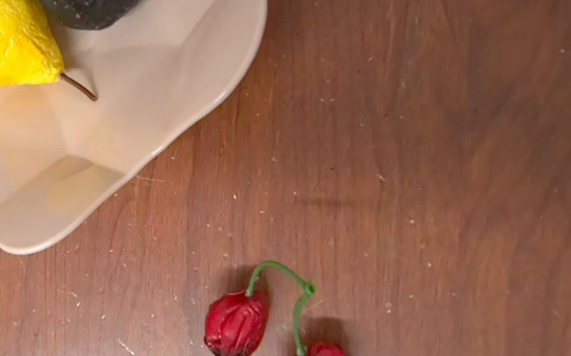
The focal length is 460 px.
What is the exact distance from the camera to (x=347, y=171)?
8.64 inches

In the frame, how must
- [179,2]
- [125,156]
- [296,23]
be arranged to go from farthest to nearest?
1. [296,23]
2. [179,2]
3. [125,156]

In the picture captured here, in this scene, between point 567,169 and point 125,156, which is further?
point 567,169

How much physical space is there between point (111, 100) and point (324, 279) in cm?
12.2

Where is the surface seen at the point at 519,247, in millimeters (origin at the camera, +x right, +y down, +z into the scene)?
(85, 26, 217)

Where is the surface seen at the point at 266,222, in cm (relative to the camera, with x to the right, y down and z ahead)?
(-1.0, 1.9, 22.0)

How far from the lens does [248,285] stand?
0.654 ft

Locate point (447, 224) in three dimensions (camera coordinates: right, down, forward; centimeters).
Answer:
(6.1, 1.8, 21.8)

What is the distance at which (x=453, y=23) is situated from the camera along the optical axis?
220 mm

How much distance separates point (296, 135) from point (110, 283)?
11.3 centimetres

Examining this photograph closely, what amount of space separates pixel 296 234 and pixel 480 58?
0.315 ft

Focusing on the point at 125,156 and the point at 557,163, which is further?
the point at 557,163

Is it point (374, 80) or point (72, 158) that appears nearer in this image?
point (72, 158)

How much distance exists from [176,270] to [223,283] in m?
0.023

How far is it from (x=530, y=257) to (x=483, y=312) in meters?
0.026

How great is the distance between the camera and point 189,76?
0.179 metres

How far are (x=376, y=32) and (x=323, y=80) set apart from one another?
27 mm

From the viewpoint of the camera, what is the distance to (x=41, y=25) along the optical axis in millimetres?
195

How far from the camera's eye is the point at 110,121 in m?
0.196

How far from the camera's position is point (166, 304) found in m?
0.220

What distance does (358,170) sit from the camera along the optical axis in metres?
0.220

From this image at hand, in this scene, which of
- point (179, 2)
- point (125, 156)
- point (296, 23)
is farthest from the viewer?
point (296, 23)

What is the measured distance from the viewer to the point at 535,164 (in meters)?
0.218
